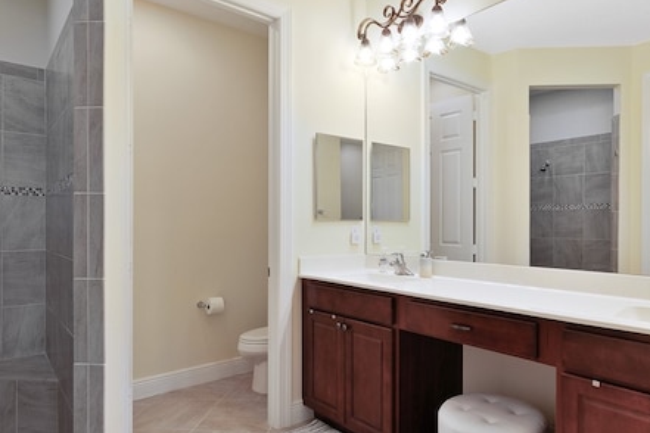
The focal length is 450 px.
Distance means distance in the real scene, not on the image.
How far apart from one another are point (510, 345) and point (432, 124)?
137 cm

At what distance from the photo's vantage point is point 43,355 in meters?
2.62

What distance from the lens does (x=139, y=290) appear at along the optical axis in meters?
2.91

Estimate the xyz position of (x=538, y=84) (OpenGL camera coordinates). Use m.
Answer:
(0.96, 0.59, -1.97)

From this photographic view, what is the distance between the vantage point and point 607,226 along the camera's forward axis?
172 centimetres

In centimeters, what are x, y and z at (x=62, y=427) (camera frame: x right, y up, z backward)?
(-110, -89, -193)

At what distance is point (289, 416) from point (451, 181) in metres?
1.54

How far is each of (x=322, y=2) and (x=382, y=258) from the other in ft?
4.95

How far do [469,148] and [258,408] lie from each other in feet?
6.32

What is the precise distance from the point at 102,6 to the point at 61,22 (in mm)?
722

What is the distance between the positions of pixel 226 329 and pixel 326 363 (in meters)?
1.20

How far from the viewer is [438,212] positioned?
7.93ft

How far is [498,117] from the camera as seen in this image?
211 cm

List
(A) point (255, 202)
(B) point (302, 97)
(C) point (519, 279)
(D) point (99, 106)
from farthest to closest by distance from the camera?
(A) point (255, 202) > (B) point (302, 97) > (C) point (519, 279) > (D) point (99, 106)

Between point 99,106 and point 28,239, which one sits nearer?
point 99,106

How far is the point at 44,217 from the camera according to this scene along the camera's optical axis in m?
2.73

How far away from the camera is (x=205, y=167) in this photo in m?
3.21

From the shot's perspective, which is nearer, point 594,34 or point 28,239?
point 594,34

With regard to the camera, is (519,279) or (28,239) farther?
(28,239)

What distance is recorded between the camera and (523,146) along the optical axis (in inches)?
79.1

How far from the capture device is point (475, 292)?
72.7 inches

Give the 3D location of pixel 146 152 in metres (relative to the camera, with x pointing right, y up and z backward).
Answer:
(-1.13, 0.40, -2.96)

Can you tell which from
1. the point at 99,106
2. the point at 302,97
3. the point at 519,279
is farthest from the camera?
the point at 302,97
